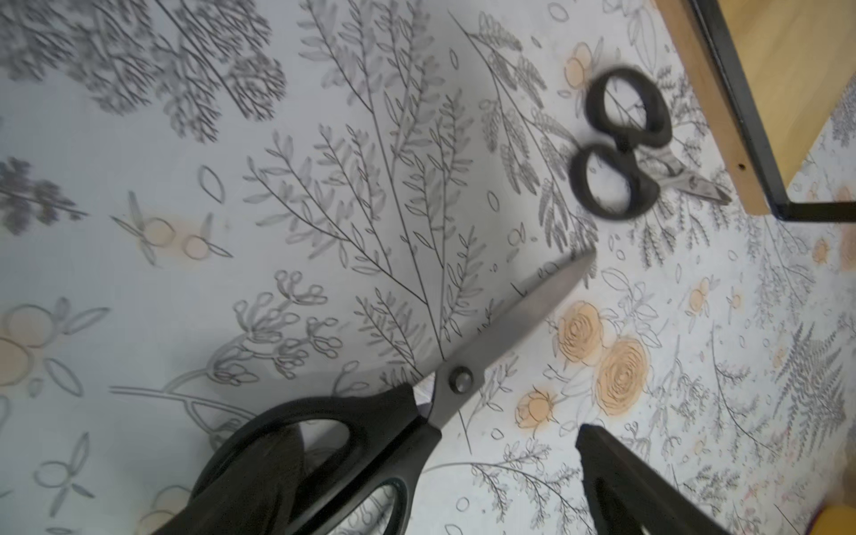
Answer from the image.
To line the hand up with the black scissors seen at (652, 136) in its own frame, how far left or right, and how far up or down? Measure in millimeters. 100 millimeters to the right, 77 millimeters up.
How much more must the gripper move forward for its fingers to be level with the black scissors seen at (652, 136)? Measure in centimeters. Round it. 9 centimeters.
